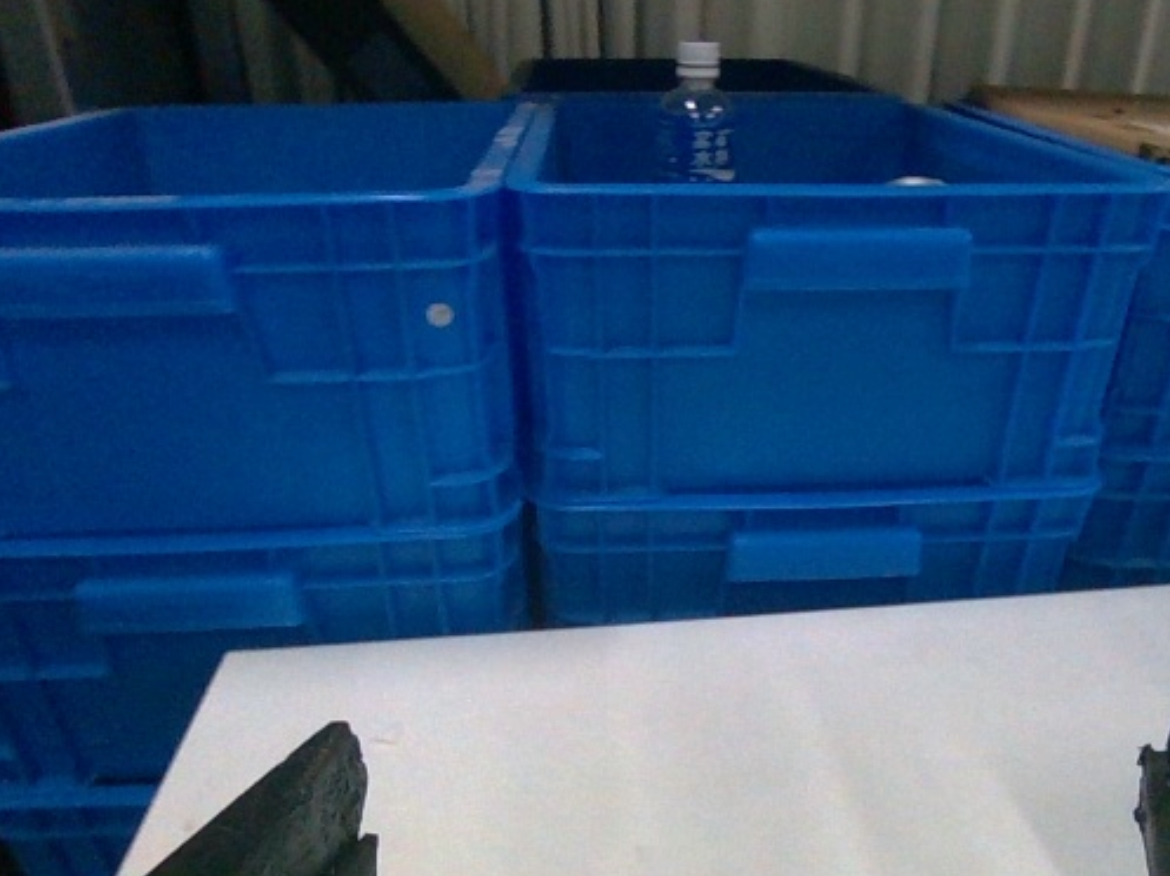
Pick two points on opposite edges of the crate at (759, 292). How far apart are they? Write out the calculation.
Actual span ~ 30.1 cm
Opposite edges: (520, 300), (1134, 280)
Span in the image = sqrt((1134 - 520)**2 + (300 - 280)**2) = 614 px
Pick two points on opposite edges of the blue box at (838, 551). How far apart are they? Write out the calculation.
Actual span ~ 29.6 cm
Opposite edges: (541, 565), (1070, 541)
Span in the image = sqrt((1070 - 541)**2 + (565 - 541)**2) = 530 px
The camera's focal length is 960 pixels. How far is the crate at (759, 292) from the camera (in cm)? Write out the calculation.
Depth = focal length * actual span / span in the image = 960 * 30.1 / 614 = 47.1 cm
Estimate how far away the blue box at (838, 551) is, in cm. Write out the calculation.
Depth = focal length * actual span / span in the image = 960 * 29.6 / 530 = 53.6 cm
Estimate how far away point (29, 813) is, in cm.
52.2
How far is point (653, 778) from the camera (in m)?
0.401
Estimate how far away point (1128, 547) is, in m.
0.582
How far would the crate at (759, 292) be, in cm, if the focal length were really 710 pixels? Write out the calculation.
Depth = focal length * actual span / span in the image = 710 * 30.1 / 614 = 34.8 cm
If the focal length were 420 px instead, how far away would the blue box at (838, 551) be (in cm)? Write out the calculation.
Depth = focal length * actual span / span in the image = 420 * 29.6 / 530 = 23.5 cm
